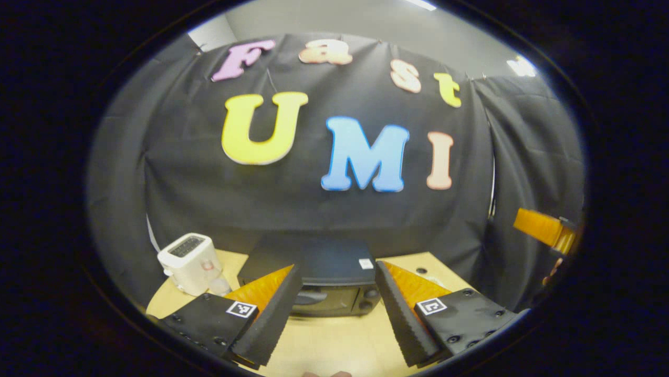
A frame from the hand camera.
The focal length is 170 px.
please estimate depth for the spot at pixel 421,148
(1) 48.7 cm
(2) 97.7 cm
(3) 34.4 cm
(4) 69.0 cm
(4) 69.0 cm
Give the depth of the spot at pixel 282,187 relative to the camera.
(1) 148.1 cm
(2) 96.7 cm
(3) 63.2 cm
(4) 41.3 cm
(3) 63.2 cm
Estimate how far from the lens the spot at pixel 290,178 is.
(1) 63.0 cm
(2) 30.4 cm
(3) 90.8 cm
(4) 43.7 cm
(1) 63.0 cm
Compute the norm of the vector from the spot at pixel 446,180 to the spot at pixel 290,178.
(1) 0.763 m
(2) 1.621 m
(1) 0.763 m
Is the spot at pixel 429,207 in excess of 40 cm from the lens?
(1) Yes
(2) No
(1) Yes
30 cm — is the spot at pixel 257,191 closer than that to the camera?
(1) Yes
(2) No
(2) No
